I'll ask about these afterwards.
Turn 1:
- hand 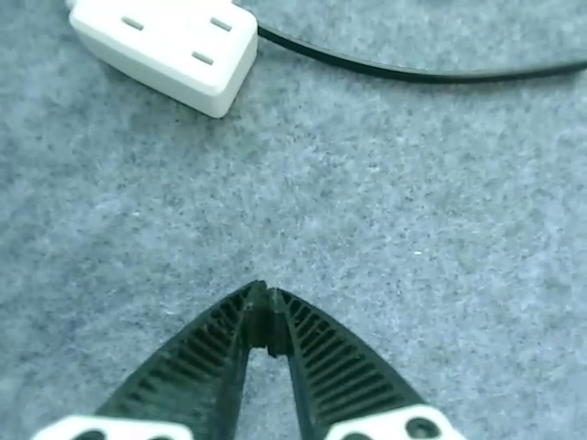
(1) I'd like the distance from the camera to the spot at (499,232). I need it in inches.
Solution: 5.7in
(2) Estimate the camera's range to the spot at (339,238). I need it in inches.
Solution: 5.6in
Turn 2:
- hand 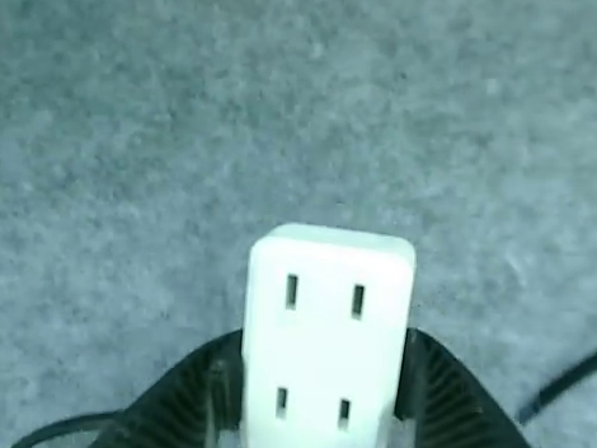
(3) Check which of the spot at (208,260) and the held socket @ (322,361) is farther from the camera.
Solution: the spot at (208,260)
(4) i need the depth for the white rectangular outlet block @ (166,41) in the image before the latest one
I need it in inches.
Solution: 4.7in
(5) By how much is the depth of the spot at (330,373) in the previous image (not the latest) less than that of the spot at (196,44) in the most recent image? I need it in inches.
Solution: 2.5in
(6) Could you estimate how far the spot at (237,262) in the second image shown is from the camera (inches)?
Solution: 6.5in
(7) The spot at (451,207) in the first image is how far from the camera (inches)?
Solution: 5.7in
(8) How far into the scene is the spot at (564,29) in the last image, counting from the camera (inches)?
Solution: 5.5in
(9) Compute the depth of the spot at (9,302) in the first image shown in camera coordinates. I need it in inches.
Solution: 5.2in
